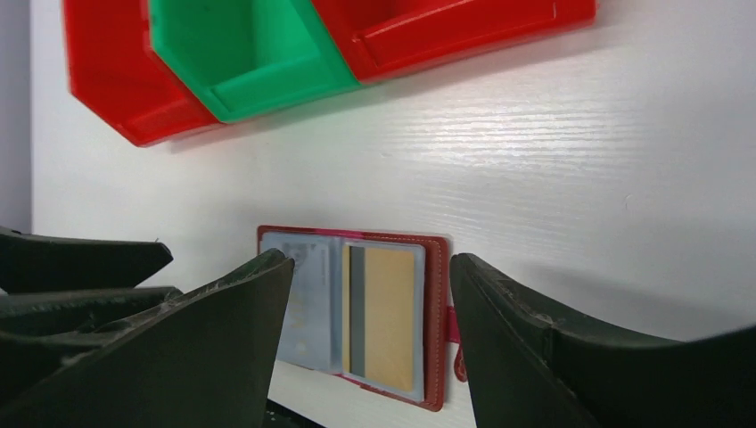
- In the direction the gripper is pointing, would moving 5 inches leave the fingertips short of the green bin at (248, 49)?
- Yes.
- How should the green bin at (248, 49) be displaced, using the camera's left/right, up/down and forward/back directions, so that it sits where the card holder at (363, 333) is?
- Right by 3.5 inches, down by 8.1 inches and back by 1.5 inches.
